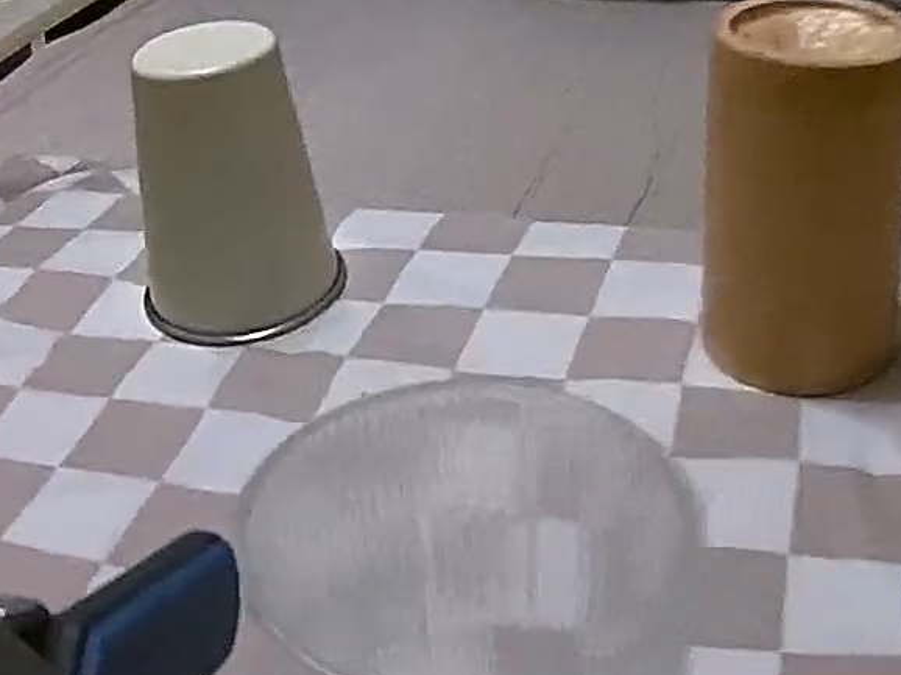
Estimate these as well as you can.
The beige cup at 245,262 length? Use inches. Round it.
About 5 inches, I think.
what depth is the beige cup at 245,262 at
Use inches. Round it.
It's 17 inches away.
